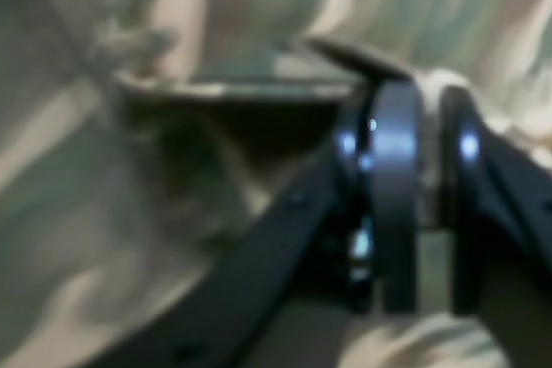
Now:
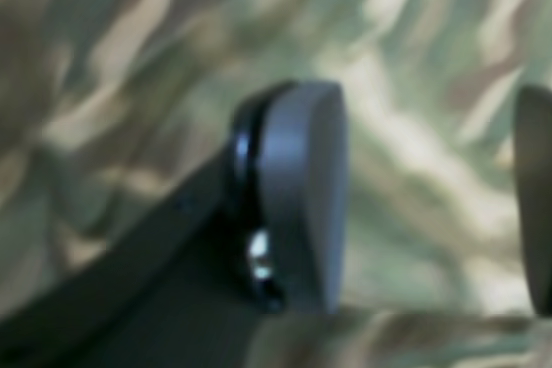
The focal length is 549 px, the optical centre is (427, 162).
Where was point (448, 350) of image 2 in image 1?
hidden
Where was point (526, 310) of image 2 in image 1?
out of view
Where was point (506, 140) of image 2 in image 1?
out of view
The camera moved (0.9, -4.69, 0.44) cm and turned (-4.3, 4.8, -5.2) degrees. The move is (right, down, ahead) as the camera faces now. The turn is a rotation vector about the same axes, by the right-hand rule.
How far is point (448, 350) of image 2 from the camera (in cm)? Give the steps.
Match in image 1: hidden, so can't triangulate
Estimated depth ~ 21.5 cm
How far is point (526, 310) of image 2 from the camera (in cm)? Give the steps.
Match in image 1: out of view, so can't triangulate
Estimated depth ~ 23.3 cm
